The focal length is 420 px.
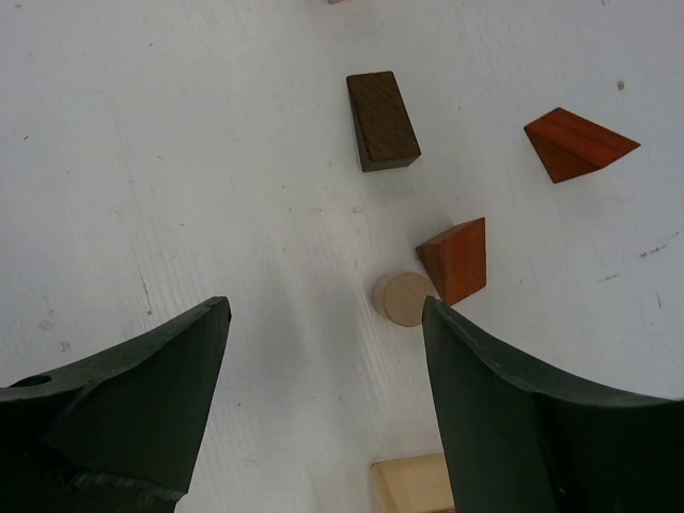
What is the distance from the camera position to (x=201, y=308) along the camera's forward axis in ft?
0.429

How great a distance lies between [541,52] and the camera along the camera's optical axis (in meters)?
0.268

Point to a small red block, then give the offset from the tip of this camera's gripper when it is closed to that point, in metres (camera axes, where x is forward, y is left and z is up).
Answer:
(456,260), offset (0.079, -0.069, 0.018)

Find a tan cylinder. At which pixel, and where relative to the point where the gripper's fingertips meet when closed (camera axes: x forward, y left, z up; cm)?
(400, 298), offset (7.4, -3.7, -0.3)

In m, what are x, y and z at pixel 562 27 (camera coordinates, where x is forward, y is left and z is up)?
(0.270, -0.144, 0.154)

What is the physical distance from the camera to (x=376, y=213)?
0.830 feet

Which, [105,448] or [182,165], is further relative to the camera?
[182,165]

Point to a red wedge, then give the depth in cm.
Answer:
(577, 143), 24.2 cm

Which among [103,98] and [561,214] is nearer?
[103,98]

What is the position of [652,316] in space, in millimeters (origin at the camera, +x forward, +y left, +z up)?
(275, -206, -36)

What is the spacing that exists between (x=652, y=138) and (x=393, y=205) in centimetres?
18.4

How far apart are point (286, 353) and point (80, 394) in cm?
18.1

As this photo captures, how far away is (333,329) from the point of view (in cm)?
24.8

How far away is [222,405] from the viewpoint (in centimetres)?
23.9

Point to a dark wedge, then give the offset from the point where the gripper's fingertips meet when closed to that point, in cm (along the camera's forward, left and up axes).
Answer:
(382, 121), offset (8.8, -2.9, 9.7)

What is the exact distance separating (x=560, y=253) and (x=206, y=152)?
22.8 centimetres

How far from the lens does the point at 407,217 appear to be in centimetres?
25.5

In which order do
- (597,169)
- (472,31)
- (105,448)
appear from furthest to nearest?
(472,31)
(597,169)
(105,448)

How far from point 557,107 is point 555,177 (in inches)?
1.86

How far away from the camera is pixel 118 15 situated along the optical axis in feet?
0.776

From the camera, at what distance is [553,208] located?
0.877 feet
